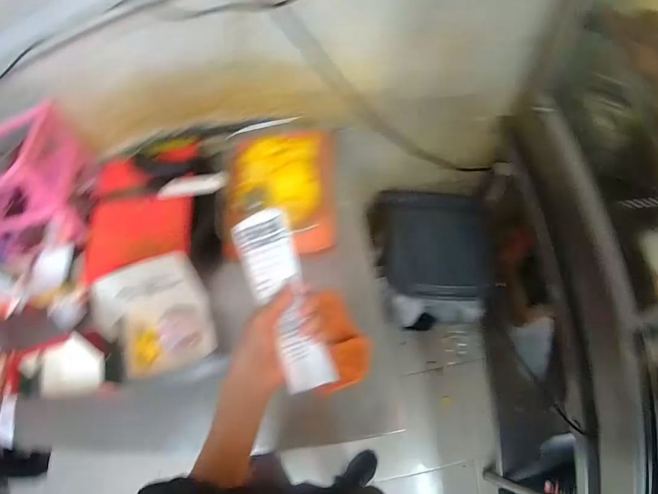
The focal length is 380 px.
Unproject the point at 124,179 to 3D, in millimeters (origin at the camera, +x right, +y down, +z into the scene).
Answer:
(-452, -152, 730)

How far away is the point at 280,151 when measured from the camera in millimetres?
808

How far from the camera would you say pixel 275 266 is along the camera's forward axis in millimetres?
387

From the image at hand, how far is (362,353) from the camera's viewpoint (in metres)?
0.641

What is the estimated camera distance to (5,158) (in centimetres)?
54.5

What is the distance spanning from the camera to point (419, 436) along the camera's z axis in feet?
4.259

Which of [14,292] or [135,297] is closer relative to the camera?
[135,297]

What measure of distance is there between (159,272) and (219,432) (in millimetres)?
341

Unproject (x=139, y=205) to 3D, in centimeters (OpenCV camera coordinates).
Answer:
(-39.4, -8.8, 70.8)

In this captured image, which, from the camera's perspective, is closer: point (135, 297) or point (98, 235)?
point (135, 297)

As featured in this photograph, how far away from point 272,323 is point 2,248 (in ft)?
2.741

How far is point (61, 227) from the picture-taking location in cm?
69.7

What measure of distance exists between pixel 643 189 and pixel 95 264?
1065 mm

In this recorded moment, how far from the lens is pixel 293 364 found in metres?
0.361

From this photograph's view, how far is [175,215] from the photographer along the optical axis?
69.9 centimetres

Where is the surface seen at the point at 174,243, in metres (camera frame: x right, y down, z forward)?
(-0.300, -0.008, 0.685)

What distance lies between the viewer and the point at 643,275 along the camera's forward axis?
463mm

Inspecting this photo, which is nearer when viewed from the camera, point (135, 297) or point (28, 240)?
point (135, 297)

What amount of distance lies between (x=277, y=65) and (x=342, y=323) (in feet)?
1.754

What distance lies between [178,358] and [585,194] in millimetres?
839

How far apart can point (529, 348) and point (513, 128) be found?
0.747 m
